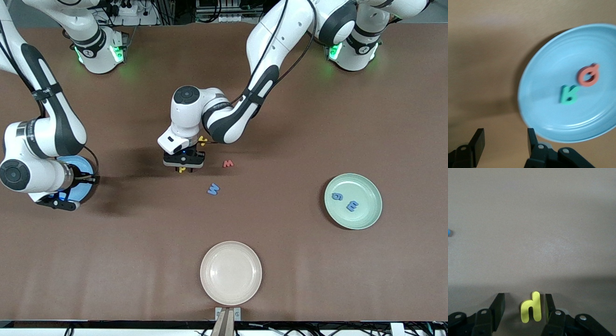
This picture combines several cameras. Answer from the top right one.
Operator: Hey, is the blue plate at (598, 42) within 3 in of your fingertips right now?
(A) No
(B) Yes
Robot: A
